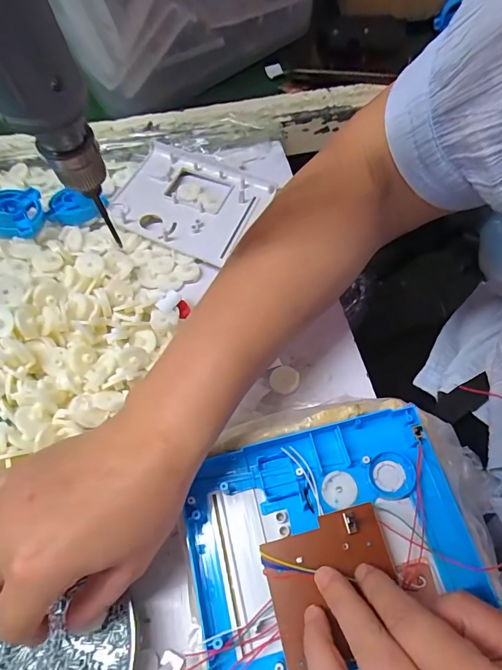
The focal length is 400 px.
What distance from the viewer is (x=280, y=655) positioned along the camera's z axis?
0.20 metres

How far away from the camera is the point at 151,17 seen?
18.10 inches

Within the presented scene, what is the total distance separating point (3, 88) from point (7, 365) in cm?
21.6

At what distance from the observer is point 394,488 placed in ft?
0.80

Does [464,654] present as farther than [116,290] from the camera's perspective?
No

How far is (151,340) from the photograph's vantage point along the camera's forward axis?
33.9 centimetres

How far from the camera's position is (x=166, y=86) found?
517 millimetres

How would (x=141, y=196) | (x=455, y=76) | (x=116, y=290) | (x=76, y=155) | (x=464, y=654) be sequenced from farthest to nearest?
(x=141, y=196) → (x=116, y=290) → (x=455, y=76) → (x=76, y=155) → (x=464, y=654)

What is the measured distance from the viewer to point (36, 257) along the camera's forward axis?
37.0 cm

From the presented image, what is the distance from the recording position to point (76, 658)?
8.98 inches

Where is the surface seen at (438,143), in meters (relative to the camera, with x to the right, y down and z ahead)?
(0.103, -0.103, 0.224)

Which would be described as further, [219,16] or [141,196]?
[219,16]

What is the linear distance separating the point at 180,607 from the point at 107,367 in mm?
182

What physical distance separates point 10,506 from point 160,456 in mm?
75

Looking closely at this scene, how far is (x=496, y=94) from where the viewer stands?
19.6 cm

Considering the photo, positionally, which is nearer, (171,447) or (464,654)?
(464,654)

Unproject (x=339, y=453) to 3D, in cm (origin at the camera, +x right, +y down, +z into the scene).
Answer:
(5.9, 8.1, 25.6)

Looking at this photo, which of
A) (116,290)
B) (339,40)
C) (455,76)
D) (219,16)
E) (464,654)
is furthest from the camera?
(339,40)

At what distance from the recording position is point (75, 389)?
316mm

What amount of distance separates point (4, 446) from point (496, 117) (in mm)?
355

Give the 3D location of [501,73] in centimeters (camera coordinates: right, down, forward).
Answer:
(11.8, -12.0, 19.2)

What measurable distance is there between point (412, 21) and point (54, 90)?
57.5 centimetres

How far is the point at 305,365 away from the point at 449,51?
21.4 centimetres
